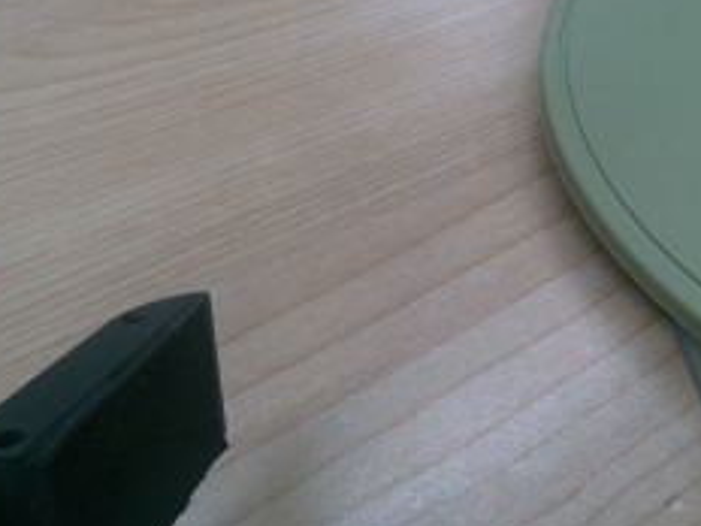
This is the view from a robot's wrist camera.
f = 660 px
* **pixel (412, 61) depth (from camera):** 0.162 m.
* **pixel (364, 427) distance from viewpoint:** 0.117 m.
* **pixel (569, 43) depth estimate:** 0.143 m.
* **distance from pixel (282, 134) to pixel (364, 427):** 0.072 m.
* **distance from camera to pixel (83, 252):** 0.144 m.
